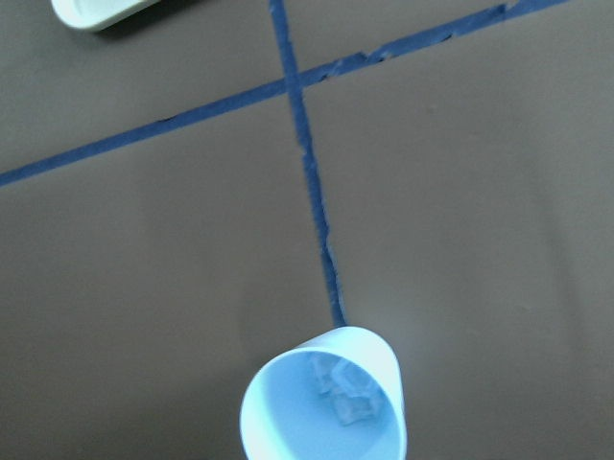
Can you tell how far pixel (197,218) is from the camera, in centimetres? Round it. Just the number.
31

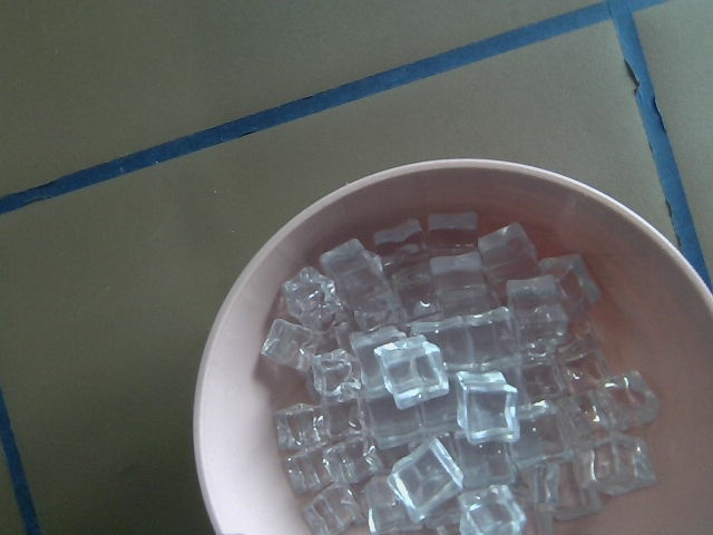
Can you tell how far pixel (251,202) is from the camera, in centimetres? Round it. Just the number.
29

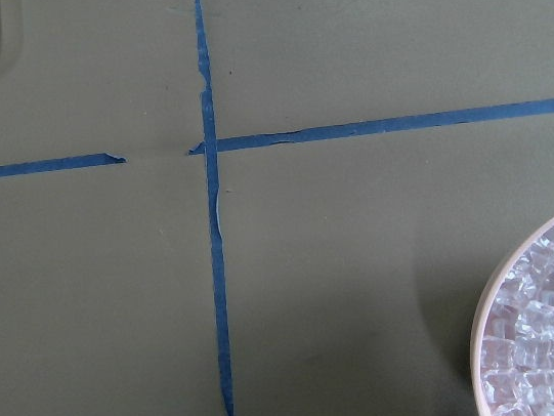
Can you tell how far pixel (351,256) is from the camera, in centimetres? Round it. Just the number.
36

